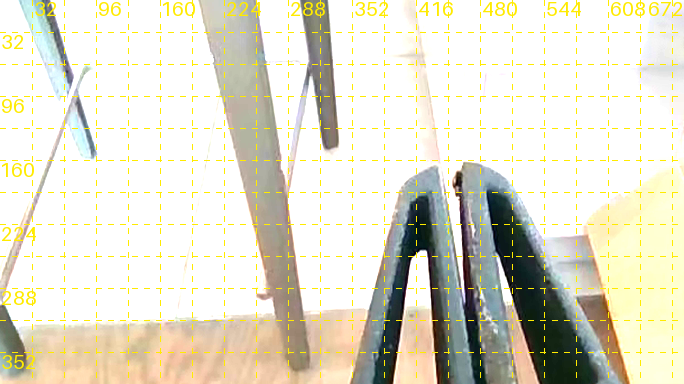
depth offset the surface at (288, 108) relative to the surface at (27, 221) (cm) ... 35.9
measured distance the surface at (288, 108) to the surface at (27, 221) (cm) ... 50.2
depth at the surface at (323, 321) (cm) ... 94.7
